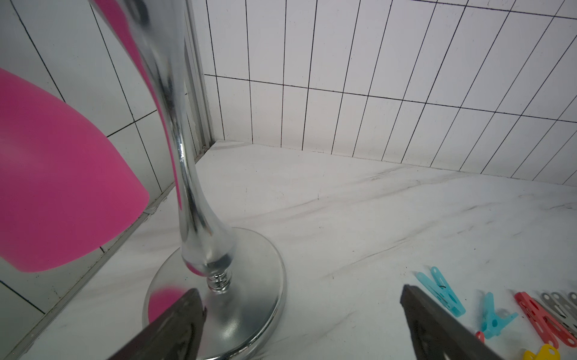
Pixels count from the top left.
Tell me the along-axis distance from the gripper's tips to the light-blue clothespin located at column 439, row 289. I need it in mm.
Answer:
104 millimeters.
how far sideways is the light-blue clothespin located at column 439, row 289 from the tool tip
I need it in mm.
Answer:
175 millimeters right.
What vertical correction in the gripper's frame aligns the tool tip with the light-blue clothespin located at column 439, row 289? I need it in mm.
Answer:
138 millimeters down.
